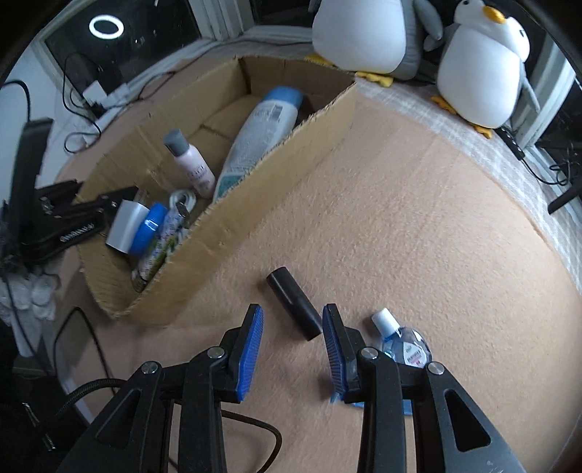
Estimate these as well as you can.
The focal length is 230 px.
Q1. The sanitizer bottle stays put; if you carried the black tube there, would you move it right or left across the image?
A. left
B. right
A1. B. right

Q2. Is the black tube over 30 mm wide?
A. Yes
B. No
A2. B. No

